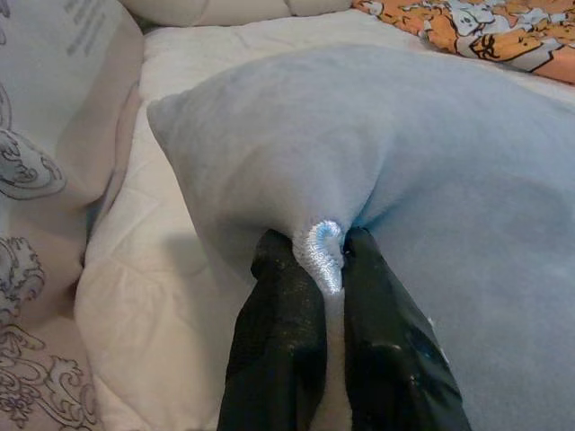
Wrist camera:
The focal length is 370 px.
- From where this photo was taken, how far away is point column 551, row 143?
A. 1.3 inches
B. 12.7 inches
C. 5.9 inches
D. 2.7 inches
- C.
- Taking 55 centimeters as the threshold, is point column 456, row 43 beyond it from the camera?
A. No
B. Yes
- B.
